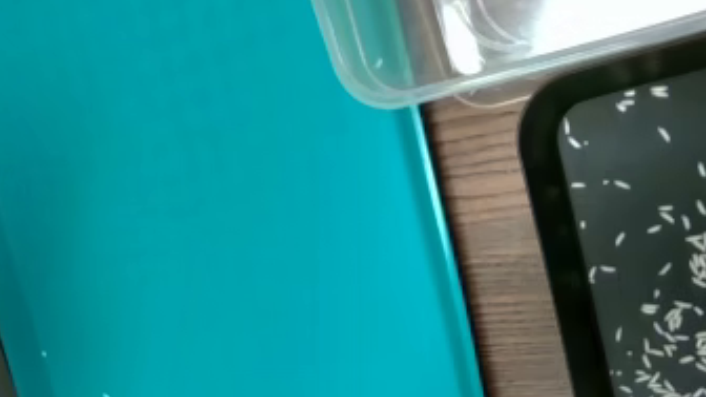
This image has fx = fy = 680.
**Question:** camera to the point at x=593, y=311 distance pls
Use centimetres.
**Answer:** 29.7

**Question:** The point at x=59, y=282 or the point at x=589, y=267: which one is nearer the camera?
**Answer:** point at x=589, y=267

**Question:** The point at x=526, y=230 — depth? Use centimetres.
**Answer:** 30.8

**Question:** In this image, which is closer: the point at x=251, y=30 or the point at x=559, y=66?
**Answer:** point at x=559, y=66

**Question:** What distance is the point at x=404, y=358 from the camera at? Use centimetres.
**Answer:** 33.8

